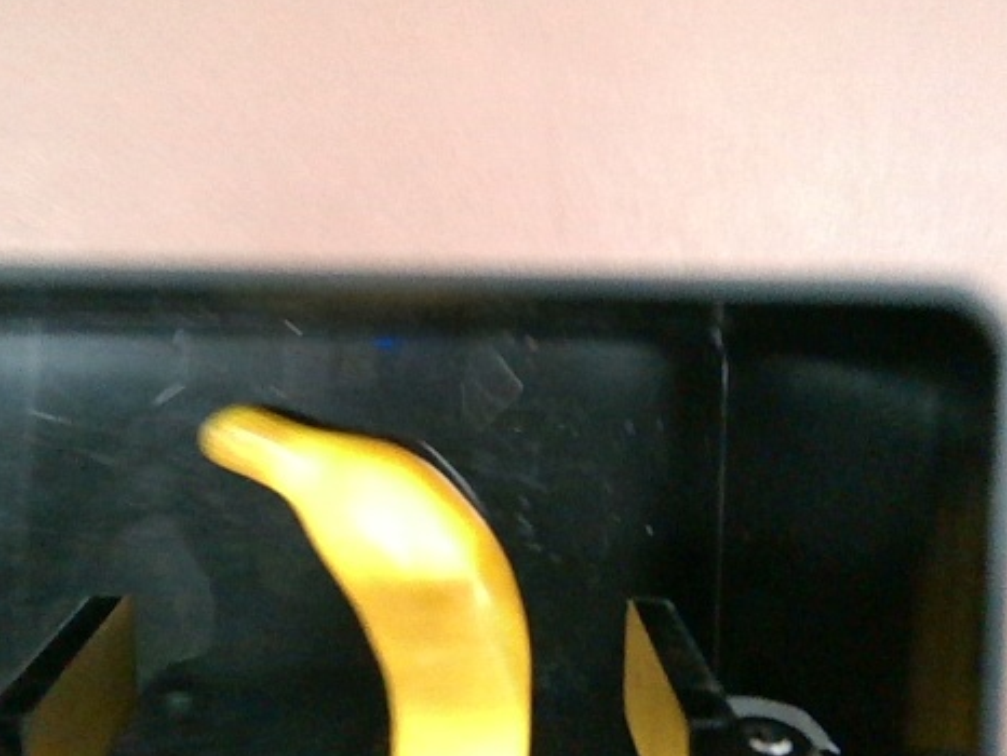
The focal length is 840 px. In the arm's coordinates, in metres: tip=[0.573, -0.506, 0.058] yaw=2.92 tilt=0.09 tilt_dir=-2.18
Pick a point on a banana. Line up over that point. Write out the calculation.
Banana: pixel (413, 614)
Spot straight below the gripper: (384, 594)
Gap right in the picture ≈ 0.006 m
Gap up in the picture ≈ -0.005 m
Picture right, in the arm's axes = (cos(yaw), sin(yaw)) = (cos(2.92), sin(2.92)) = (-0.976, 0.220)
Picture up, in the arm's axes = (-sin(yaw), cos(yaw)) = (-0.220, -0.976)
Move = gap right × picture right + gap up × picture up = 0.006 × (-0.976, 0.220) + (-0.005) × (-0.220, -0.976) = (-0.005, 0.006) m
Target = tip + move = (0.573, -0.506) + (-0.005, 0.006) = (0.568, -0.500) m
Length of the move = √((-0.005)² + 0.006²) = 0.008 m
Lined up before moving (within 0.02 m)? 0.008 < 0.02, so yes
